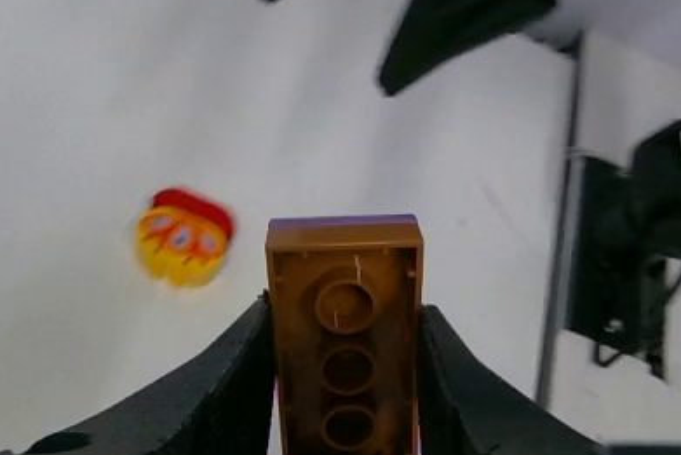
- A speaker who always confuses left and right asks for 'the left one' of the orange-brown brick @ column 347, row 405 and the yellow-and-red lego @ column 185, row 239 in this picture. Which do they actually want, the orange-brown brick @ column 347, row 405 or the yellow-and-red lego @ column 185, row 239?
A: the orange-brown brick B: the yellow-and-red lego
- A
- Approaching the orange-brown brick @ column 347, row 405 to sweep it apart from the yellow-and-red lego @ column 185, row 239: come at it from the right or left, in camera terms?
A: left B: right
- A
